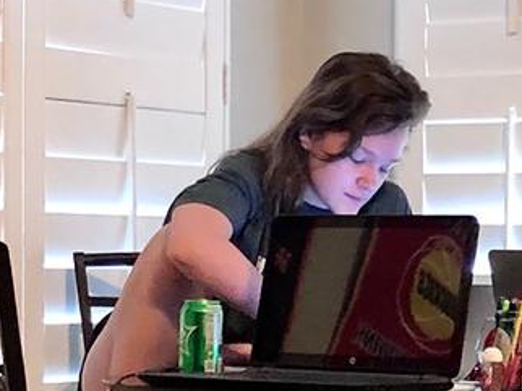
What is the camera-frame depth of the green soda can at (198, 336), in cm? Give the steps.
Edge pixels: (202, 298), (200, 373)
Real span across the line of sight ≈ 12.8 cm
Apparent span = √((202 − 200)² + (373 − 298)²) = 75 px
Focal length ≈ 3070 px
Distance from the camera = focal length × real span / apparent span = 3070 × 12.8 / 75 = 523.9 cm
